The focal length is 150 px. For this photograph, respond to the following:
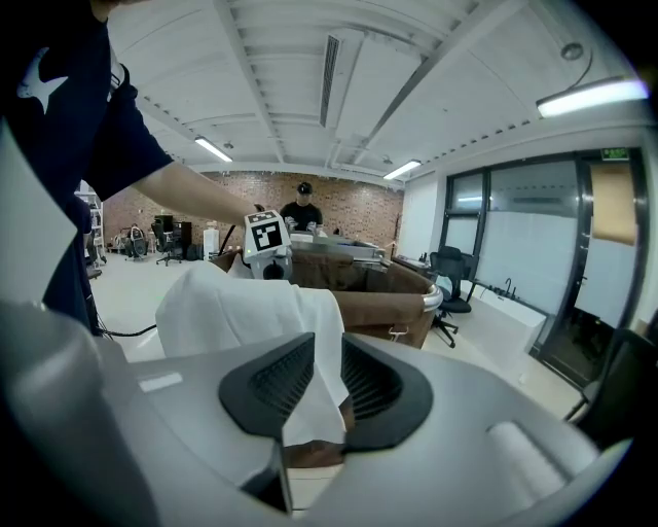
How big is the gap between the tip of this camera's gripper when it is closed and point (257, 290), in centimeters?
9.5

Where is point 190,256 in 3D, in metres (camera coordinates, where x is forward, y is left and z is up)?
(3.185, 3.549, 0.009)

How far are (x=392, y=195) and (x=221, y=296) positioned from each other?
15.334 ft

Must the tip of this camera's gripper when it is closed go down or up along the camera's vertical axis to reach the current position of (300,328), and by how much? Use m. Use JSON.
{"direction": "down", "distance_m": 0.023}

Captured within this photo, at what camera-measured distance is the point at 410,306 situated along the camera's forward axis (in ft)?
0.607

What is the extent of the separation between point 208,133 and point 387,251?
5017 millimetres

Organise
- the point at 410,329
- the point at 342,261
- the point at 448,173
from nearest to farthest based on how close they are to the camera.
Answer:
the point at 410,329, the point at 342,261, the point at 448,173

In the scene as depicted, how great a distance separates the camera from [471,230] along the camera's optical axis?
7.415 feet

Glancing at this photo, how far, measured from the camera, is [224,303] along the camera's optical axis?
147mm

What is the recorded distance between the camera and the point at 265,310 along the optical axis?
15.5 cm

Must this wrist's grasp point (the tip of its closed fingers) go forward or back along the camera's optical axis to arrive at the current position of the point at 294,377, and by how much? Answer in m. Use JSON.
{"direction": "back", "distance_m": 0.023}

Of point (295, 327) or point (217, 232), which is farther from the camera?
point (217, 232)

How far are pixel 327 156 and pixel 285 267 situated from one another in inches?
132.34

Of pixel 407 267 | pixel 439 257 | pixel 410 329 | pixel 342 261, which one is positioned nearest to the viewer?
pixel 410 329

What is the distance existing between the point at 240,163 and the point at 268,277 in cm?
452.3

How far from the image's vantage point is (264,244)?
26.7 cm

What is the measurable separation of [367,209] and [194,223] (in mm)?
4696

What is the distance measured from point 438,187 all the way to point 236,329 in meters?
3.967

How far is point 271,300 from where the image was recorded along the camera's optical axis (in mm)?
160

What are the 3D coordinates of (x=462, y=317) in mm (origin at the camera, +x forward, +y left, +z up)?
(1602, -1750, -797)

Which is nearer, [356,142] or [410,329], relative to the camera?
[410,329]

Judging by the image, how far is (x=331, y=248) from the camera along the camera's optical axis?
1.565 feet

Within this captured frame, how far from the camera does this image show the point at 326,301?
0.555ft

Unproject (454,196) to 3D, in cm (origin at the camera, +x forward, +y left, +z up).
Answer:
(264.9, -267.3, 130.3)

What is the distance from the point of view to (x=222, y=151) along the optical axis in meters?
2.291

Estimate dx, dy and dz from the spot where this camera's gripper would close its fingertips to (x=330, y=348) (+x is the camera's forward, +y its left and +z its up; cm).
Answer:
(5.5, -0.8, -5.1)

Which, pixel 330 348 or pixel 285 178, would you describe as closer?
pixel 330 348
